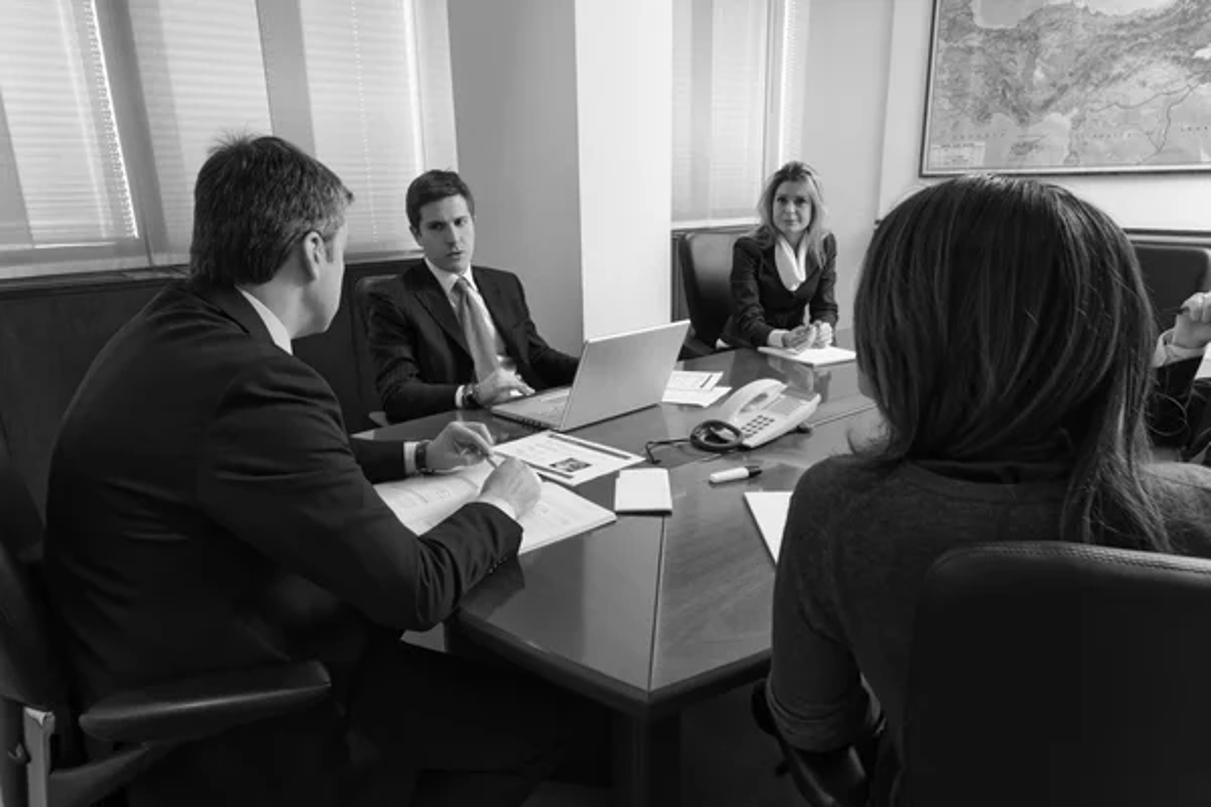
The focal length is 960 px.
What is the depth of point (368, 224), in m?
3.278
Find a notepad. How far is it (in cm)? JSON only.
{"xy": [814, 356], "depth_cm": 263.0}
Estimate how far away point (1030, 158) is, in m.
3.649
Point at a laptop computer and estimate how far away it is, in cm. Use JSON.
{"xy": [606, 380], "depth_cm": 197.3}
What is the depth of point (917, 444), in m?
1.047
